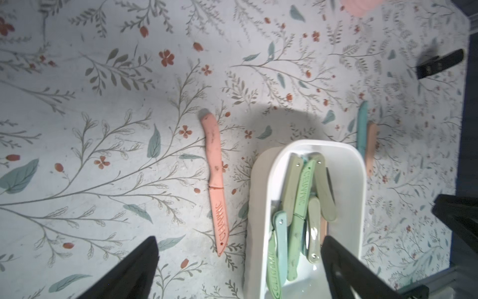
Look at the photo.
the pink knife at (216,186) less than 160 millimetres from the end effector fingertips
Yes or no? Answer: Yes
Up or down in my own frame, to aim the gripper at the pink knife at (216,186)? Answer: Down
